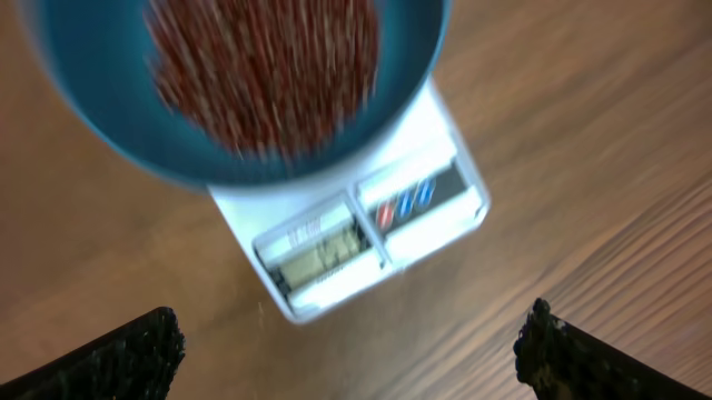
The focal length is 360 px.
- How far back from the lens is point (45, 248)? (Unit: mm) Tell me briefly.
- About 243 millimeters from the camera.
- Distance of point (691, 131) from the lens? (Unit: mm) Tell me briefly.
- Estimated at 249 millimeters.
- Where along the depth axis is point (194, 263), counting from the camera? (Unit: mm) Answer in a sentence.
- Point (194, 263) sits about 246 millimeters away.
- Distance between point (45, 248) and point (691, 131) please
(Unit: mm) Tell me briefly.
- roughly 452 millimeters
